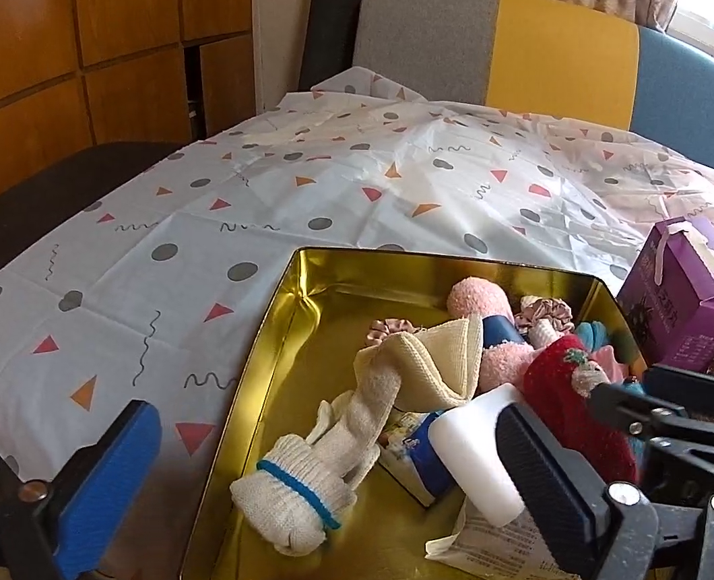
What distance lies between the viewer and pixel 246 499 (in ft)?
0.592

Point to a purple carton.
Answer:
(687, 298)

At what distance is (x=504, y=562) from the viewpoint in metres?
0.169

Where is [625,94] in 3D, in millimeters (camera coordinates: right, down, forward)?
(672, -471, 778)

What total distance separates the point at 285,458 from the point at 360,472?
0.040 m

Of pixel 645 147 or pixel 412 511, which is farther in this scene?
pixel 645 147

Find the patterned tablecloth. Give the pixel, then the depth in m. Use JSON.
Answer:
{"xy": [209, 230], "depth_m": 0.453}

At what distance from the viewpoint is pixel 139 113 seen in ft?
3.135

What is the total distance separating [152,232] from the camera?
17.61 inches

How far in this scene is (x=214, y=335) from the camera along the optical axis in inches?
12.93

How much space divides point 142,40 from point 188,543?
3.858 ft

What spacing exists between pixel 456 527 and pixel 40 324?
1.295 feet

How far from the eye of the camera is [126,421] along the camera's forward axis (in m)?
0.090

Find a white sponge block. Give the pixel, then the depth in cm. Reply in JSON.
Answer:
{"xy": [472, 459], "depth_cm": 15.9}

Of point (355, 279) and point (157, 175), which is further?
point (157, 175)

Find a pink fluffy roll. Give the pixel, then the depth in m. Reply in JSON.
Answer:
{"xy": [472, 303], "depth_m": 0.302}

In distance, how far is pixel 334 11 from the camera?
1.015m

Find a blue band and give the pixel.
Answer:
[302,493]

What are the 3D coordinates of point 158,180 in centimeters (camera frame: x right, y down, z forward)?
(-30.8, -17.2, 57.8)

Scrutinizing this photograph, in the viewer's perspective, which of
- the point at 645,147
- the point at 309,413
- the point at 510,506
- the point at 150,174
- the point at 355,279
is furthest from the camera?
the point at 645,147

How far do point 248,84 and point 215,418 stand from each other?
1443mm

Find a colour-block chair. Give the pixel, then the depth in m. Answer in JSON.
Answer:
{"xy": [560, 55], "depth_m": 0.812}

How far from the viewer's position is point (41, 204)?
1.729 ft
